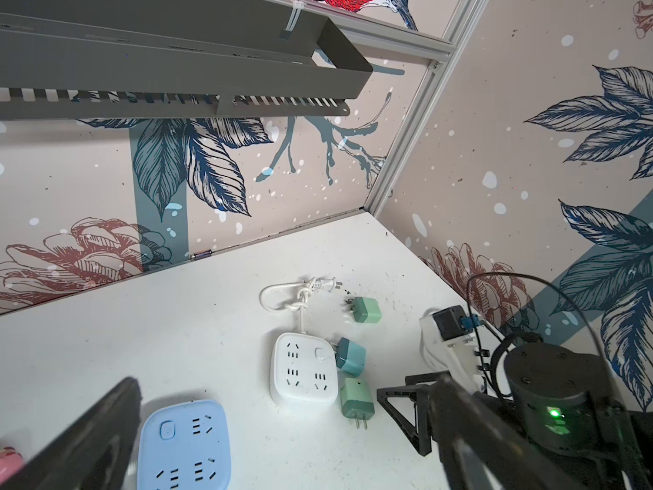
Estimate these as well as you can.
(1) Tell me how to nudge the arm so it's aiming right at the blue socket cube at 185,447. Report lengths in centimetres.
Solution: Slide 11.0 cm to the left and 27.6 cm down.
(2) Tell me whether the jaws would still fall short of the blue socket cube at 185,447 once pushed 20 cm along their axis. True or false?
Solution: false
